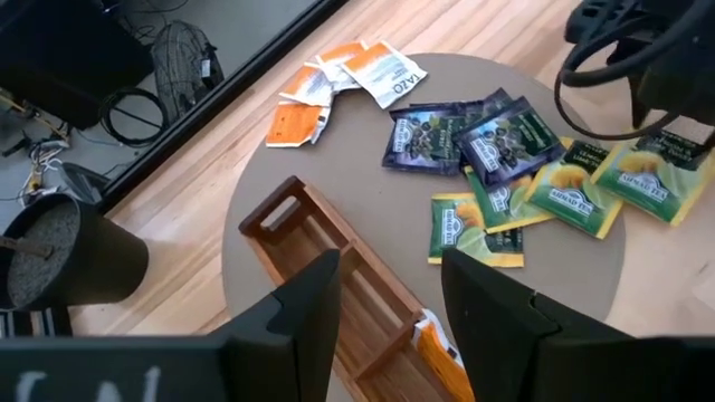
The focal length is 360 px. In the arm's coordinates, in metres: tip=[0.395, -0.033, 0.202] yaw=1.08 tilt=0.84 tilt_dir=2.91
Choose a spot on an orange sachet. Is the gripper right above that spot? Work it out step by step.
Orange sachet: pixel (434, 343)
Going straight down, the gripper lands at: (438, 327)
Error right in the image ~ -0.006 m
Error up in the image ~ -0.009 m
Image right, in the arm's axes = (cos(yaw), sin(yaw)) = (cos(1.08), sin(1.08)) = (0.471, 0.882)
Image up, in the arm's axes = (-sin(yaw), cos(yaw)) = (-0.882, 0.471)
Move = error right * image right + error up * image up = -0.006 * (0.471, 0.882) + (-0.009) * (-0.882, 0.471) = (0.005, -0.010) m
Goal = tip + move = (0.395, -0.033) + (0.005, -0.010) = (0.400, -0.043) m
Length of the move = sqrt(0.005**2 + (-0.010)**2) = 0.011 m
Lined up (within 0.02 m)? 0.011 < 0.02, so yes
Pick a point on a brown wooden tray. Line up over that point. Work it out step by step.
Brown wooden tray: pixel (370, 308)
Going straight down, the gripper lands at: (438, 327)
Error right in the image ~ -0.061 m
Error up in the image ~ 0.025 m
Image right, in the arm's axes = (cos(yaw), sin(yaw)) = (cos(1.08), sin(1.08)) = (0.471, 0.882)
Image up, in the arm's axes = (-sin(yaw), cos(yaw)) = (-0.882, 0.471)
Move = error right * image right + error up * image up = -0.061 * (0.471, 0.882) + 0.025 * (-0.882, 0.471) = (-0.051, -0.042) m
Goal = tip + move = (0.395, -0.033) + (-0.051, -0.042) = (0.344, -0.075) m
Length of the move = sqrt((-0.051)**2 + (-0.042)**2) = 0.066 m
Lined up before the move (within 0.02 m)? 0.066 >= 0.02, so no
